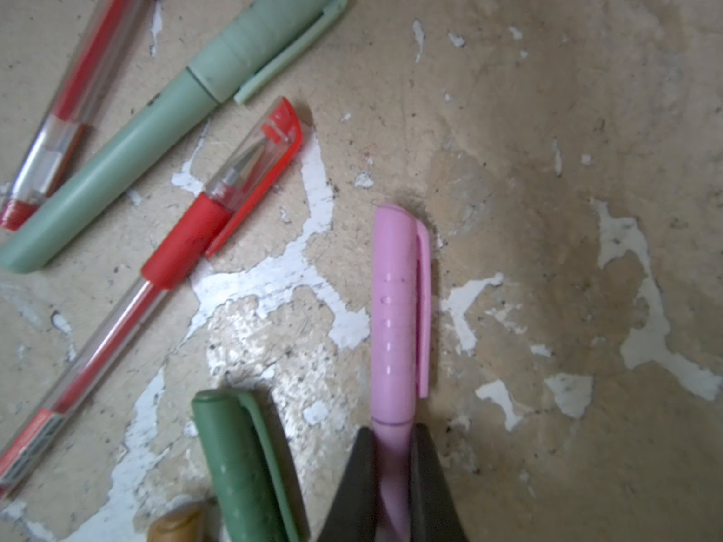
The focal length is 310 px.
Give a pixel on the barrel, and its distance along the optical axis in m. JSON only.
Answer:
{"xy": [393, 474], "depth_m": 0.085}

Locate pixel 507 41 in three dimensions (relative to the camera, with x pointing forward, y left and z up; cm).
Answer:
(10.1, -4.9, 7.1)

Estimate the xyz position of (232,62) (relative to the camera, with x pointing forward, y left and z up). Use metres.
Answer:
(0.098, 0.039, 0.059)

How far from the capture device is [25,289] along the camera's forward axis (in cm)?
11.2

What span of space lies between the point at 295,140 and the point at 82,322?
89mm

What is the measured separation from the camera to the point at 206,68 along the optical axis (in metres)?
0.10

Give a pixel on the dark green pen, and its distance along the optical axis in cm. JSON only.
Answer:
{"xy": [249, 470], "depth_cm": 9.4}

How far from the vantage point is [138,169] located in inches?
4.11

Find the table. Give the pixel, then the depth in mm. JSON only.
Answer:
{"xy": [616, 136], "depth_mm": 97}

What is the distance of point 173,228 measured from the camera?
3.92 inches

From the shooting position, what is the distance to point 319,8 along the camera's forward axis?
100 millimetres

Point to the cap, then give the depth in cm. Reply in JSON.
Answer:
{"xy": [397, 300], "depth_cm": 8.7}

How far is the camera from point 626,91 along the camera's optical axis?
97mm

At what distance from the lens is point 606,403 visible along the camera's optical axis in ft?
0.31

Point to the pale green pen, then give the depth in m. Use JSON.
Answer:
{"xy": [157, 136], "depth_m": 0.101}

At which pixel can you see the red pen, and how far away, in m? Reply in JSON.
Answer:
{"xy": [191, 232], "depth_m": 0.098}

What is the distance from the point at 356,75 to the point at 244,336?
0.290 ft

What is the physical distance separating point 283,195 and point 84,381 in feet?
0.27

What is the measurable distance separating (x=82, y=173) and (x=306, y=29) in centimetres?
8.1

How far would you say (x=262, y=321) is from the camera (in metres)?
0.10
